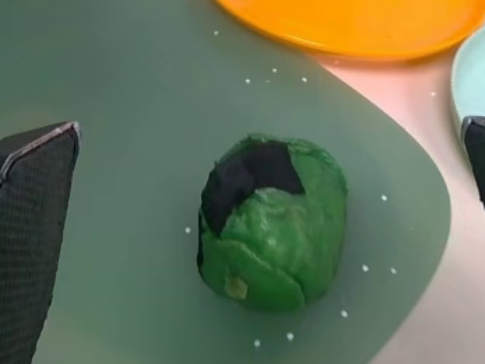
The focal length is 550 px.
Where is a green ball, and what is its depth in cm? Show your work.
Location: (274, 198)
Edges: (261, 309), (282, 140)
Apparent size = √((282 - 261)² + (309 - 140)²) = 170 px
Real size ≈ 5.8 cm
Distance from the camera = focal length × real size / apparent size = 550 × 5.8 / 170 = 18.8 cm
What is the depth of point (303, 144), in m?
0.20
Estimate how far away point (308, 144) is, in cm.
20.3
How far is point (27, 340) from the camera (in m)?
0.07
